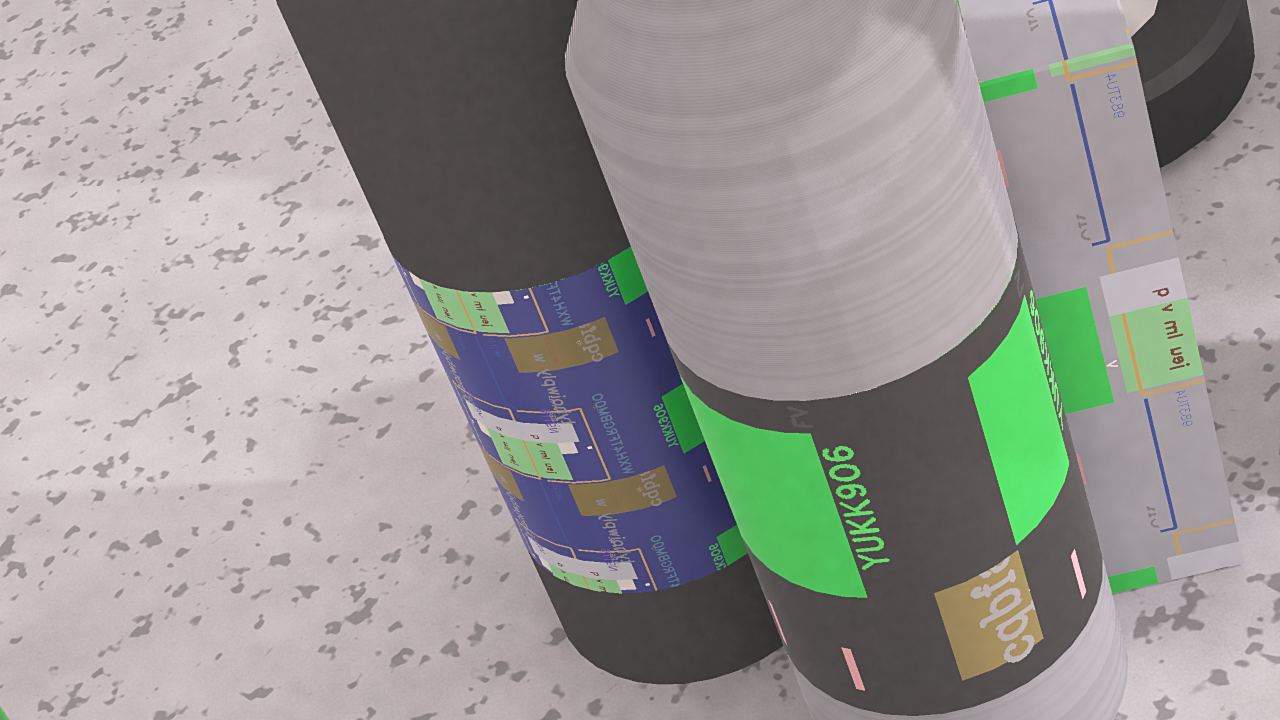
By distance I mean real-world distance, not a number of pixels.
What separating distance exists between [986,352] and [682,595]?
0.16 m

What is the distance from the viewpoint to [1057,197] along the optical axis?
68.9 centimetres

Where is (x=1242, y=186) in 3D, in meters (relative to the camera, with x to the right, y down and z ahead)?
(0.190, -0.055, 0.890)

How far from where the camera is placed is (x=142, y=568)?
90.8 centimetres

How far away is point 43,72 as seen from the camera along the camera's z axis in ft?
3.75

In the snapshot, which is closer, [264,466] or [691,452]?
[691,452]

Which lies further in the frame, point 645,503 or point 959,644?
point 645,503

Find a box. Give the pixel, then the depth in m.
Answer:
(1106, 280), 0.707 m

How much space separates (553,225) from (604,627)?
152mm

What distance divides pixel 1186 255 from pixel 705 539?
0.20 meters

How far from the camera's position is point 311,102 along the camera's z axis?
3.522ft

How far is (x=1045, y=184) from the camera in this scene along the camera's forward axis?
2.250ft

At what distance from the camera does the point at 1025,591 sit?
2.298ft

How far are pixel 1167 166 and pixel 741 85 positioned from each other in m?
0.35

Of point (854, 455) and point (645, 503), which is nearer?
point (854, 455)

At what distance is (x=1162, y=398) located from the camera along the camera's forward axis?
2.412ft

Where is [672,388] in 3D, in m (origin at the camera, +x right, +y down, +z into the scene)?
(0.008, 0.007, 0.735)

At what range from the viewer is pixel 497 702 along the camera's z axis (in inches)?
32.33
